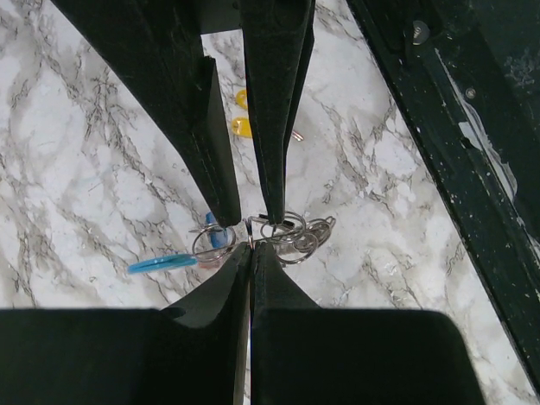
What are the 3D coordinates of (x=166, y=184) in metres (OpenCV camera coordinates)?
(-0.124, -0.022, 0.406)

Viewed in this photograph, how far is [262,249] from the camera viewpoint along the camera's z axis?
13.1 cm

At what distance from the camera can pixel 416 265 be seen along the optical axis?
0.387 meters

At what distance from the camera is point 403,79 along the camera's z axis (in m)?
0.408

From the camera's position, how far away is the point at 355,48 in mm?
414

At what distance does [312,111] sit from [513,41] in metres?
0.257

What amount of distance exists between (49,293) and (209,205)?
0.380 m

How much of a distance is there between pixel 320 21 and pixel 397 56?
0.343 ft

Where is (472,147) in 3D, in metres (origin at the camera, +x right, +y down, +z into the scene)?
(0.239, -0.065, 0.398)

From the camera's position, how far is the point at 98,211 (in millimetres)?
406

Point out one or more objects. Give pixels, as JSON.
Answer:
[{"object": "keyring", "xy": [291, 238]}]

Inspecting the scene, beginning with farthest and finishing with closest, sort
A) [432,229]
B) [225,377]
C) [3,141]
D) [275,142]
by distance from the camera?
1. [3,141]
2. [432,229]
3. [275,142]
4. [225,377]

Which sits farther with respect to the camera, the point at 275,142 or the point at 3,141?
the point at 3,141

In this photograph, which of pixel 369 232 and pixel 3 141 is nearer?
pixel 369 232

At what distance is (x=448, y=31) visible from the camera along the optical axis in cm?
40.9

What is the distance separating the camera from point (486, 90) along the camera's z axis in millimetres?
401

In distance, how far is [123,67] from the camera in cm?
8.6

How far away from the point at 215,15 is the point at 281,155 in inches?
2.39
